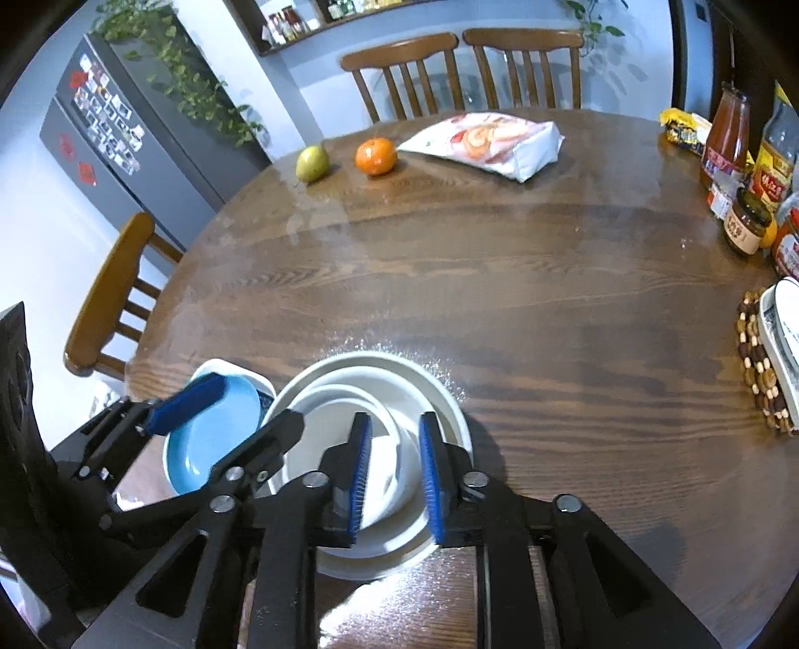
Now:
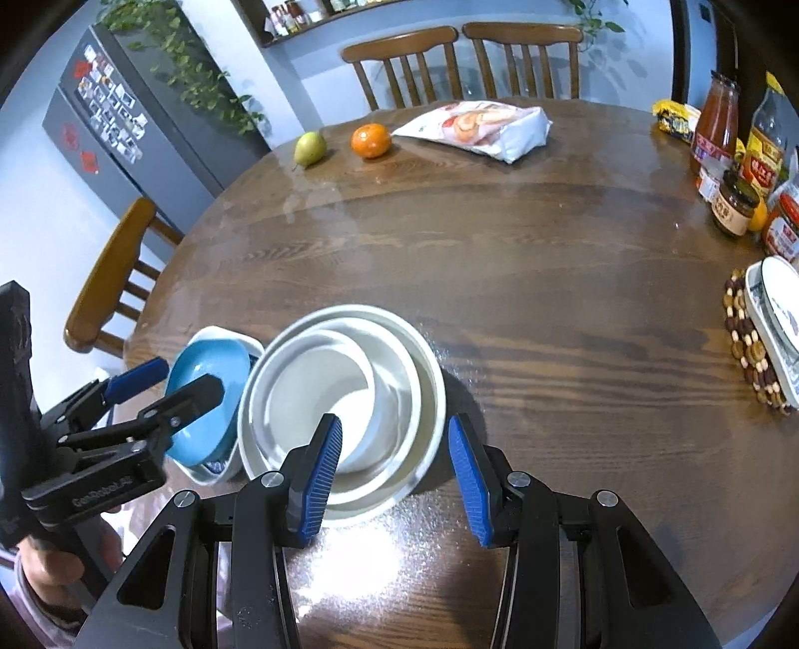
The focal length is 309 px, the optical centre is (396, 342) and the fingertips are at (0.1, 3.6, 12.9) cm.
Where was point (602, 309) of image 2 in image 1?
[622, 342]
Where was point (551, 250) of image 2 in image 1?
[568, 279]
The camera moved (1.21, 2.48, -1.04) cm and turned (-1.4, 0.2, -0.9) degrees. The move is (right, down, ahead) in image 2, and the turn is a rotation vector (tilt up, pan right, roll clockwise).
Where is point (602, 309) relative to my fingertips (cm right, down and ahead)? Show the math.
In image 1: (622, 342)
Lens distortion: too large to triangulate
Depth by eye ≈ 20.8 cm
Right of the camera ≈ 16.6 cm
Down from the camera ≈ -2.6 cm
Offset = (right, down, depth) - fingertips = (16.6, -2.6, 20.8) - (0.1, 3.6, 12.9) = (16.5, -6.2, 7.9) cm
Between the fingers? no
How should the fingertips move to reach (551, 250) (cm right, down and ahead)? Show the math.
In image 1: (568, 279)
Lens distortion: too large to triangulate
Depth by eye ≈ 24.8 cm
Right of the camera ≈ 14.1 cm
Down from the camera ≈ -8.3 cm
Offset = (right, down, depth) - fingertips = (14.1, -8.3, 24.8) - (0.1, 3.6, 12.9) = (14.0, -11.9, 11.9) cm
Between the fingers? no
